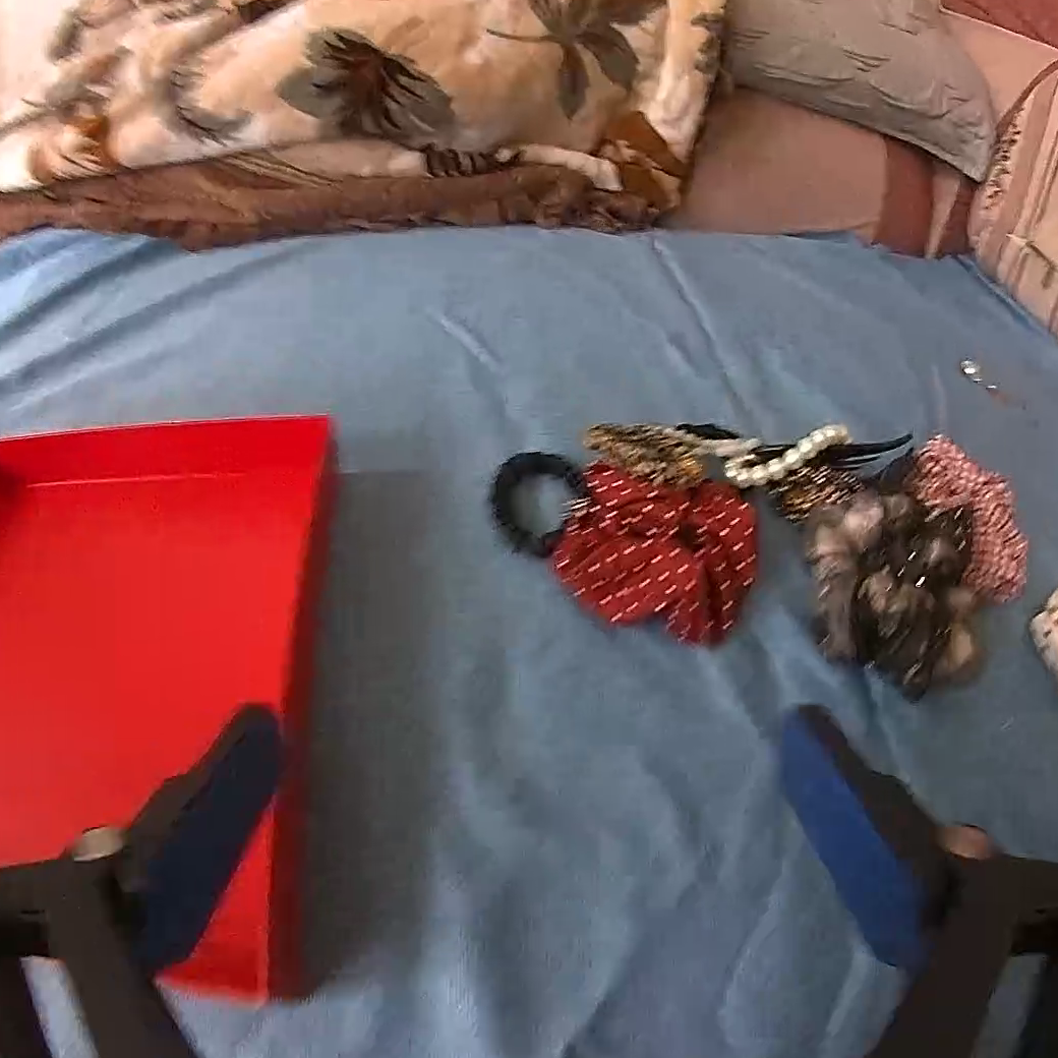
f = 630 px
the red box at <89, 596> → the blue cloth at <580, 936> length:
0.241 m
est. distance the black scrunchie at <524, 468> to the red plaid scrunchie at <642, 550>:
0.084 m
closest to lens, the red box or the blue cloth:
the blue cloth
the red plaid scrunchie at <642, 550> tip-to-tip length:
0.083 m
